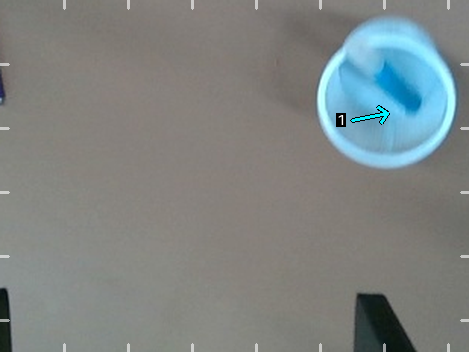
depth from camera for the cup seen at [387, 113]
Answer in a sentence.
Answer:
It's 482 millimetres away.
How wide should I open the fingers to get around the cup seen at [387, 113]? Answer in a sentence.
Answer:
It's about 93 millimetres across.
